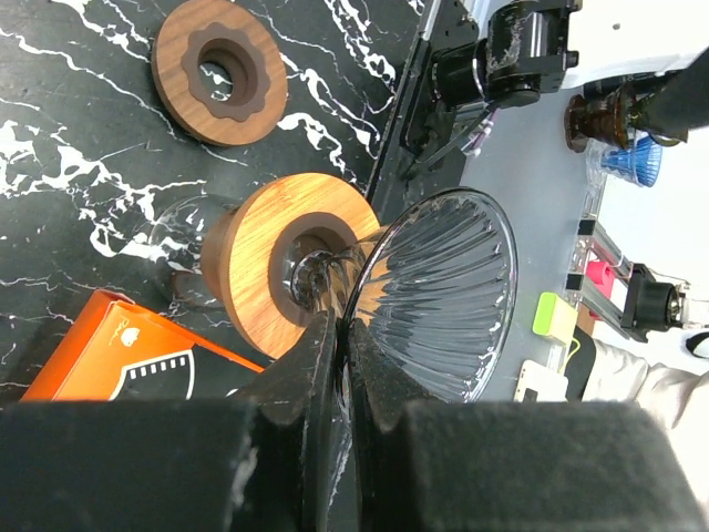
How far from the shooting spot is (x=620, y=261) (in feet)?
3.015

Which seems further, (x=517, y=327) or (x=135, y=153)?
(x=517, y=327)

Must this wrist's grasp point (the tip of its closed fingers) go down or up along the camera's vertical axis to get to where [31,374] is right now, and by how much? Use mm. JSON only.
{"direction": "down", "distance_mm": 47}

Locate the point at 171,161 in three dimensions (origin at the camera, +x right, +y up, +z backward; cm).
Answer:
(-12.7, 7.8, -31.5)

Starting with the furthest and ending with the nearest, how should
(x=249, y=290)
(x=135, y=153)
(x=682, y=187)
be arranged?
1. (x=682, y=187)
2. (x=135, y=153)
3. (x=249, y=290)

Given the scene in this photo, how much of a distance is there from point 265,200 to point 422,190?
325mm

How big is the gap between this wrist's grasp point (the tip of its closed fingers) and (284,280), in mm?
72

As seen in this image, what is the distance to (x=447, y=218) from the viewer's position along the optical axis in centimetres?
17.8

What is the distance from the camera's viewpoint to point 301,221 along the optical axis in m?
0.218

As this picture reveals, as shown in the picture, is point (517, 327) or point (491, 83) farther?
point (517, 327)

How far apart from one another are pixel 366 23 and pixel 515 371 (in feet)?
1.781

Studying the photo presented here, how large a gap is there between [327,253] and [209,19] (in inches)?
7.73

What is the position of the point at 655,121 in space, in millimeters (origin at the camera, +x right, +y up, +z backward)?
(118, 56, -164)

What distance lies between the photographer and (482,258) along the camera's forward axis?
0.197 meters

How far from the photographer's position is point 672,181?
55.52 inches

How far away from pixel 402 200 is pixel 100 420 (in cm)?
46.5

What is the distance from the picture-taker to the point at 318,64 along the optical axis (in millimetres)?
393

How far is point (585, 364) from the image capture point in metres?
0.998

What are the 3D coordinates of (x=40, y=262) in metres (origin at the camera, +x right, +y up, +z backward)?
(-0.191, 0.004, -0.268)

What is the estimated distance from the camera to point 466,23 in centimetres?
51.9

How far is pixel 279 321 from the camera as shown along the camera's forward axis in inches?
8.43

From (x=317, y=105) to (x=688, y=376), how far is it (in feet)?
3.894

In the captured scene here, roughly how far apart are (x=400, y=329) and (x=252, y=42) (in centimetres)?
24.5

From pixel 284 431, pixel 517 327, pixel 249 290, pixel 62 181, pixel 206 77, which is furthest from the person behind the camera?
pixel 517 327

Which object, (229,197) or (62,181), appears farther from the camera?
(229,197)

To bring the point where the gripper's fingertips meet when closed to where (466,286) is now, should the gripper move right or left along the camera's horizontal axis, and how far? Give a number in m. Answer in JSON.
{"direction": "right", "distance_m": 0.058}

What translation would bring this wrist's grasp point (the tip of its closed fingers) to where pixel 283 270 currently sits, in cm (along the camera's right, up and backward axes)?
(-2.9, 1.8, -6.4)
